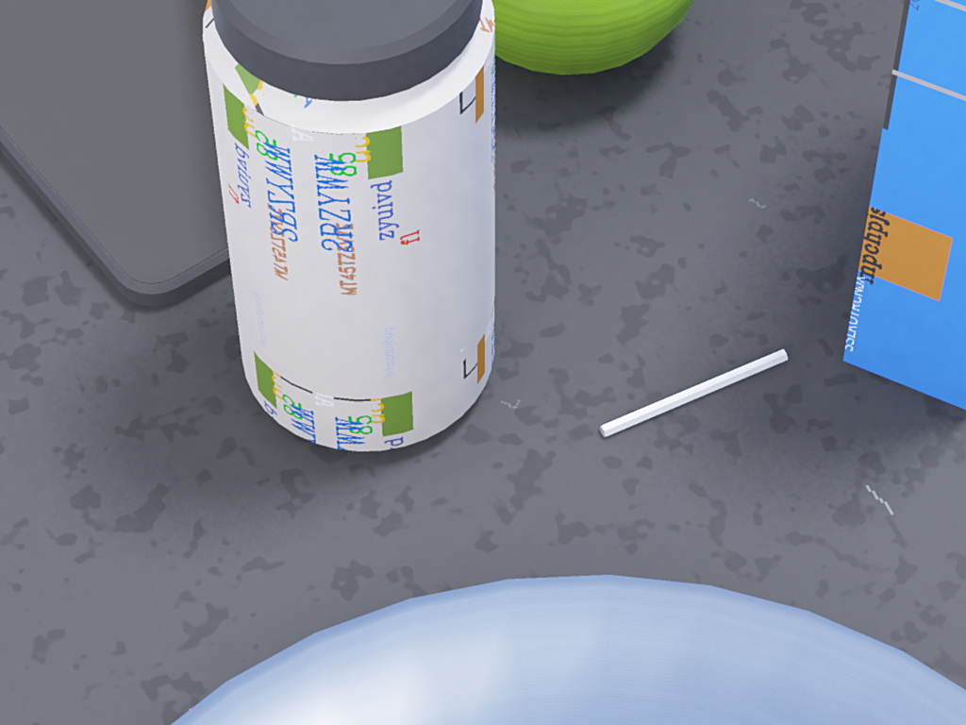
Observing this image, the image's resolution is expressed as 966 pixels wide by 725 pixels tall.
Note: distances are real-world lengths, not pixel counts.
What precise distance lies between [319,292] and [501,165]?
0.388 feet

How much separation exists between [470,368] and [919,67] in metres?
0.129

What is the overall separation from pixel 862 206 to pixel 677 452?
89 mm

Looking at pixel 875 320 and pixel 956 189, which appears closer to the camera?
pixel 956 189

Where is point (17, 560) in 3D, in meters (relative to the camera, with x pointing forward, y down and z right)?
(0.650, 0.045, -0.106)

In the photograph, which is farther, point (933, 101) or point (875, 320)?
point (875, 320)

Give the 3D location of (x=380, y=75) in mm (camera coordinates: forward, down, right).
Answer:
(559, -56, -20)

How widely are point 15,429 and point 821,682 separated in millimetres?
200

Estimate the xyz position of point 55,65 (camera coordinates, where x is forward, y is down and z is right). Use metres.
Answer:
(0.727, -0.076, -0.109)

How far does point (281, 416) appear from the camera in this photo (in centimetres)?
66.1

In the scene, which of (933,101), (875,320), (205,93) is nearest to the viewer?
(933,101)

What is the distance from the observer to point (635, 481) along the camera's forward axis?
66.2cm

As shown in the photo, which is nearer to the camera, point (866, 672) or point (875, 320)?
point (866, 672)

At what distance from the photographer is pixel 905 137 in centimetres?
61.1

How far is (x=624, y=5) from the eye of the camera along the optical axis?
69.4cm

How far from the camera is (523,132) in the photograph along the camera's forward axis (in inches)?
28.51

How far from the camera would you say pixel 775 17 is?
0.747m

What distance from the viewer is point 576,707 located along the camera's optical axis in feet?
2.013

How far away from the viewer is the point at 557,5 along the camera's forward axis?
691 millimetres

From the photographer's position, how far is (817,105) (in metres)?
0.729

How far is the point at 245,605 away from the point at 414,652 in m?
0.048

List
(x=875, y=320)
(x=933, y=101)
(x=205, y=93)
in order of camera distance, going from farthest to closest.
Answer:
(x=205, y=93)
(x=875, y=320)
(x=933, y=101)

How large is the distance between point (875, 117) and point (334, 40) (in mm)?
215
